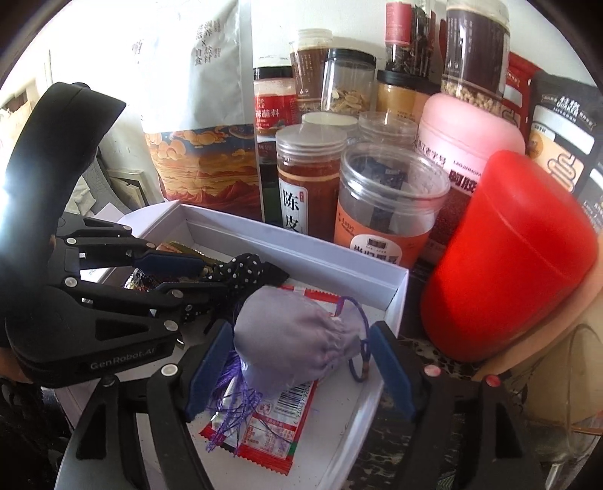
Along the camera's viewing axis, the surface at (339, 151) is 6.4 inches out.
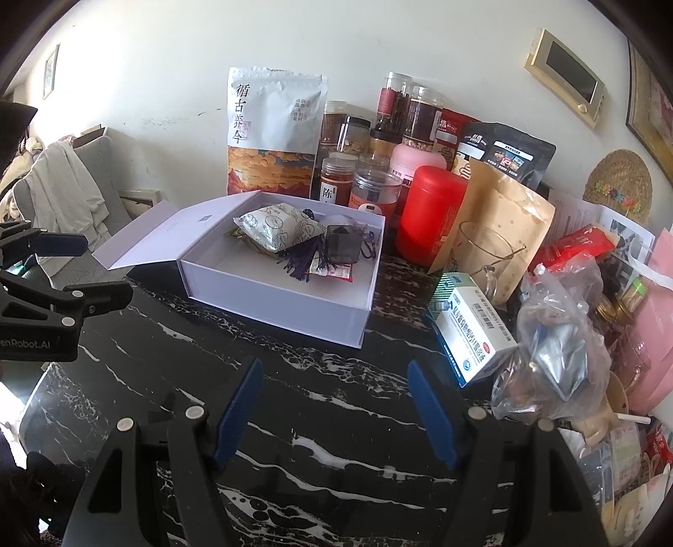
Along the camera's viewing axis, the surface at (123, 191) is 30.4 inches out.
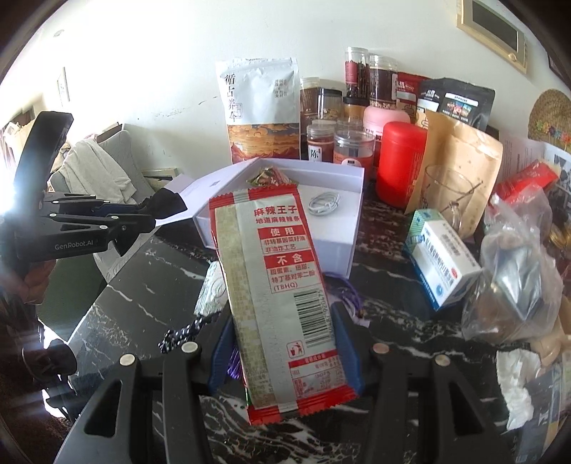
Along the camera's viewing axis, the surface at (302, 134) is 17.2 inches out.
